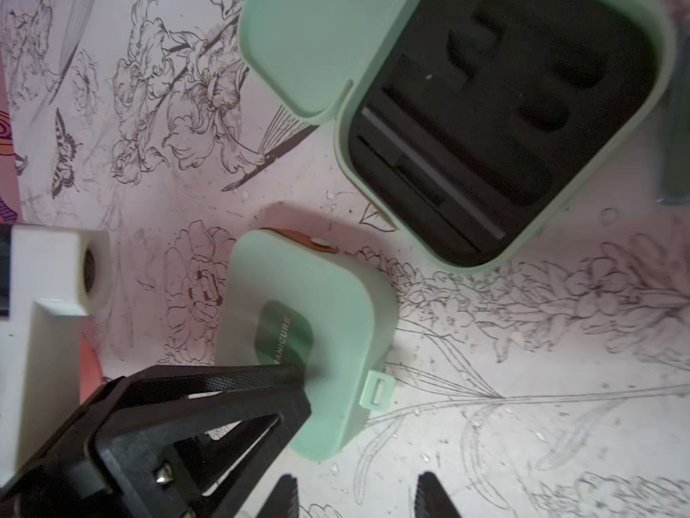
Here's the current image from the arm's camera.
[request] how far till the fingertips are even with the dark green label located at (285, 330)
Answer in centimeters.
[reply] 10.5
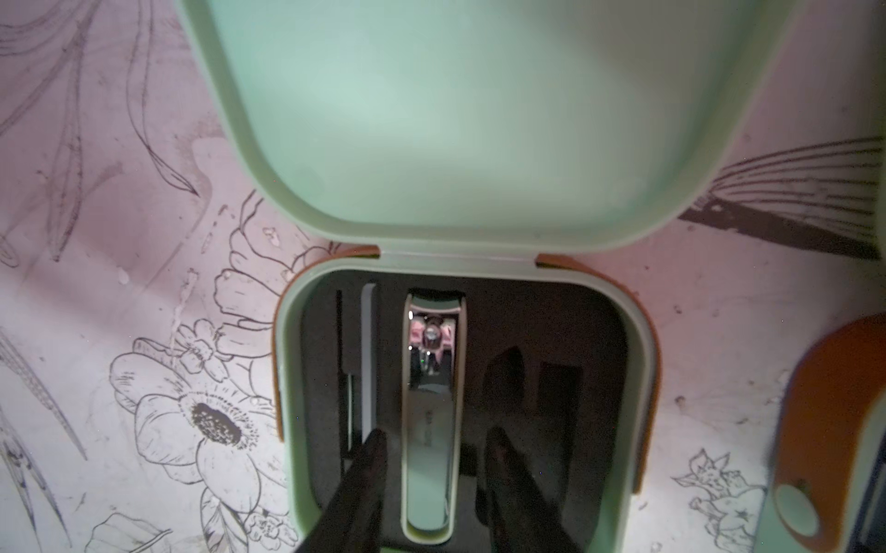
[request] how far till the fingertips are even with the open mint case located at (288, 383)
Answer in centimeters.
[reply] 0.9
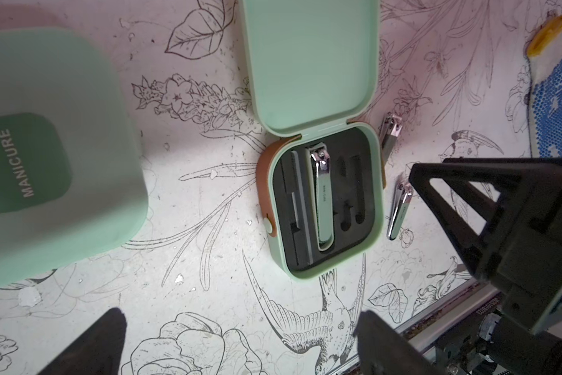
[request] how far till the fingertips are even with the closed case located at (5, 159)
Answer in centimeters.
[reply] 4.8
